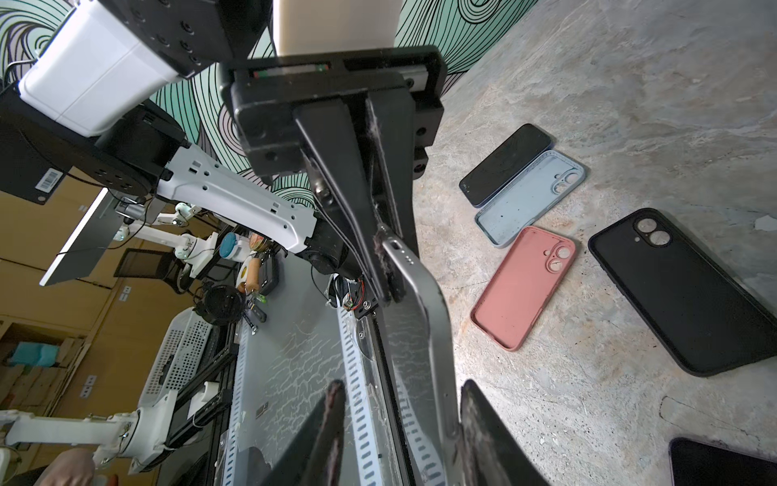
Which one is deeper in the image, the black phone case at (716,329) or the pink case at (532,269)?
the pink case
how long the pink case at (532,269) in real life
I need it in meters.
about 0.151 meters
